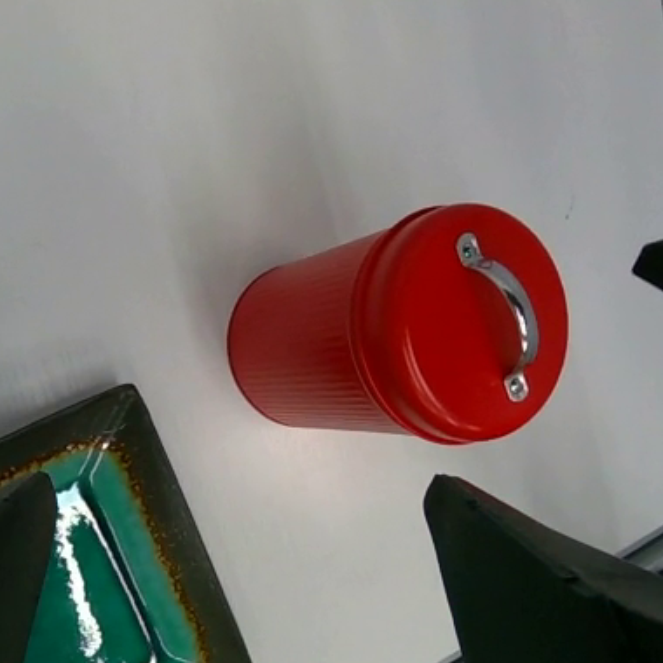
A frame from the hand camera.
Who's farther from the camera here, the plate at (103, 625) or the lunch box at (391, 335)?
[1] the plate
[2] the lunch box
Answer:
[1] the plate
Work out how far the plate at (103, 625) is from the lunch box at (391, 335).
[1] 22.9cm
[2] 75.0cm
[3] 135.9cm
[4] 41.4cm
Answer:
[1] 22.9cm
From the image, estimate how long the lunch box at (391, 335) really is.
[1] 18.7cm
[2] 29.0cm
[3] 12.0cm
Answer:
[1] 18.7cm
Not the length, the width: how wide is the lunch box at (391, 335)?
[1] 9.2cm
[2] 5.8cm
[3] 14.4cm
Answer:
[1] 9.2cm
